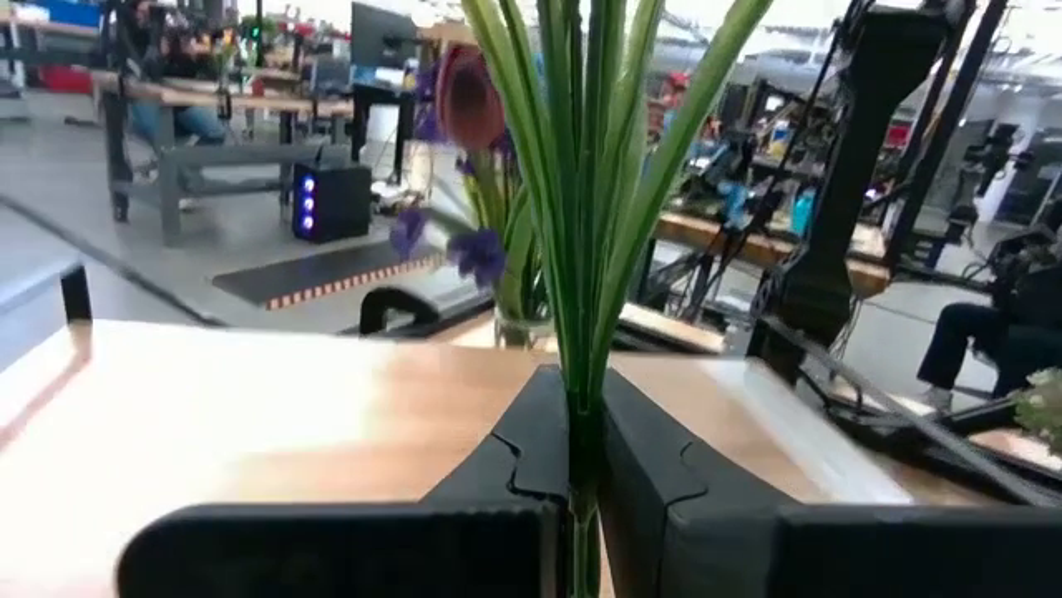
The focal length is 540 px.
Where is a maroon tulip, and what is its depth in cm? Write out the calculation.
Location: (470, 113)
Endpoints: (449, 49), (482, 148)
Size in the image = sqrt((482 - 449)^2 + (148 - 49)^2) = 104 px
Actual size ≈ 4.6 cm
Depth = focal length * actual size / size in the image = 540 * 4.6 / 104 = 23.9 cm
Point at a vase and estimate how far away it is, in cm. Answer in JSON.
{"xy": [525, 334], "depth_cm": 38.3}
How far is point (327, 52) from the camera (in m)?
3.860
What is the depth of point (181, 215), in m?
3.432
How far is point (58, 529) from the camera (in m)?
0.163
